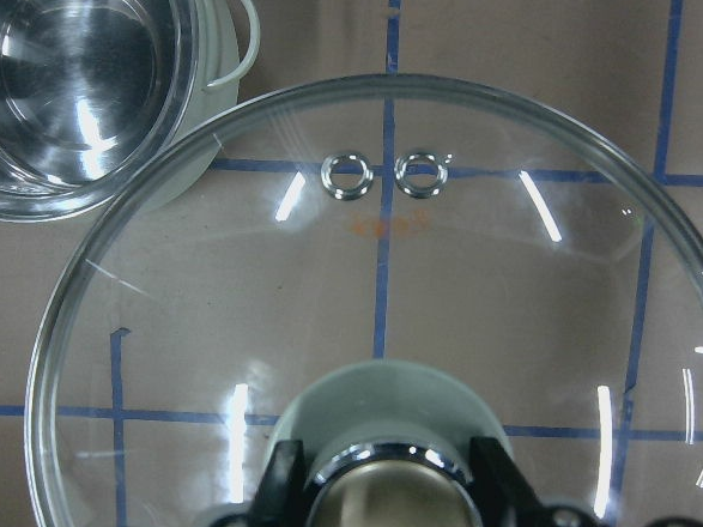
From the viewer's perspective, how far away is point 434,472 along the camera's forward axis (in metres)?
0.129

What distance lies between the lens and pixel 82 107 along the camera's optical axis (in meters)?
0.445

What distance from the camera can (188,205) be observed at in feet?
1.621

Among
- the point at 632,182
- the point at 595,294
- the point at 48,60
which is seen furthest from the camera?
the point at 595,294

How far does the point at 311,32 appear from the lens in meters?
0.471

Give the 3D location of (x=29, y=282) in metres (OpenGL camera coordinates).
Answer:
(-0.296, -0.017, -0.506)

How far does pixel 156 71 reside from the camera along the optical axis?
43.9 centimetres

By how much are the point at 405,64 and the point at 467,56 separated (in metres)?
0.053

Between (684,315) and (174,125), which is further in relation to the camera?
(684,315)

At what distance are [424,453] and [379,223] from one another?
1.220 ft

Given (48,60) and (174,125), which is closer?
(174,125)

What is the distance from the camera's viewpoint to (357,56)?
474mm

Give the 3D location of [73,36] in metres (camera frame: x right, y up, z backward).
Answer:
(-0.221, 0.181, -0.438)

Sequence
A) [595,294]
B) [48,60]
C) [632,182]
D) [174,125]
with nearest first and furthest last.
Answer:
[632,182]
[174,125]
[48,60]
[595,294]

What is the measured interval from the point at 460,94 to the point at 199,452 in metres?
0.446

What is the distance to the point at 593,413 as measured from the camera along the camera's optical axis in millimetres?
517

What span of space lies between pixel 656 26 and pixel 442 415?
46.1cm

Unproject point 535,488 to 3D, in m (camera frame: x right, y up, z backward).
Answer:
(0.175, -0.213, -0.525)

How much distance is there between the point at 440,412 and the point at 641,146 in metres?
0.425

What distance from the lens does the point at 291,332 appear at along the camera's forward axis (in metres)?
0.510

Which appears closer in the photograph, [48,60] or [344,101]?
[344,101]

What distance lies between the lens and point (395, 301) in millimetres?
505

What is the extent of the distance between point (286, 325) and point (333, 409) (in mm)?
359
